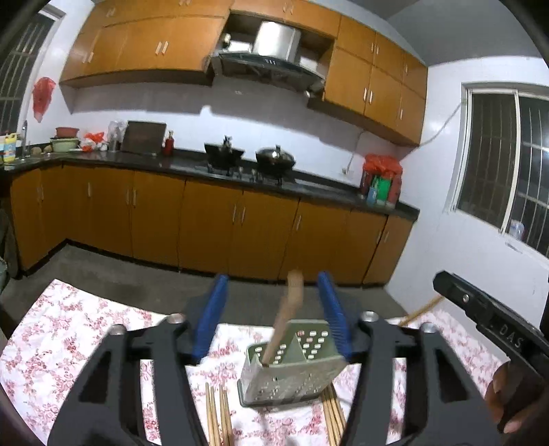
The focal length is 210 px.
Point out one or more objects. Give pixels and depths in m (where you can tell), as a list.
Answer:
- holder (292, 371): 0.192 m
- wooden handle (288, 312)

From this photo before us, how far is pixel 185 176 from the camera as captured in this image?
1.243m

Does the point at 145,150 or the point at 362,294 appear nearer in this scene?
the point at 145,150

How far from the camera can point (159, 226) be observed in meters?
1.313

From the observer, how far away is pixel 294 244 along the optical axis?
1539mm

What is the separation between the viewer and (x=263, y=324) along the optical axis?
1.207m

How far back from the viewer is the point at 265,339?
0.375m

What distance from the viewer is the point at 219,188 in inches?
51.47

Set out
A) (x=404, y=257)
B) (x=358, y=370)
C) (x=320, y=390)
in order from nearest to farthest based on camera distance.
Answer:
(x=320, y=390) < (x=358, y=370) < (x=404, y=257)

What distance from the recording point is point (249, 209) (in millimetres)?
1391

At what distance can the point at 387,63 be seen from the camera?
1.338 meters

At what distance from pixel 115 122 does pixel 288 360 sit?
2150 millimetres

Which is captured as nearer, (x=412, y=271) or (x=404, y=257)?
(x=412, y=271)

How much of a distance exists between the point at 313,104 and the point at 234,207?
114.6 centimetres

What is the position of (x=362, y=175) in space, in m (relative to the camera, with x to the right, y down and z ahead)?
(0.920, -0.491, 2.029)

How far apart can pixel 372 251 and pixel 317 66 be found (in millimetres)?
1795

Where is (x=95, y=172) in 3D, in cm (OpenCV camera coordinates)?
(-127.5, -36.0, 108.1)

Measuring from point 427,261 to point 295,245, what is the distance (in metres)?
1.197
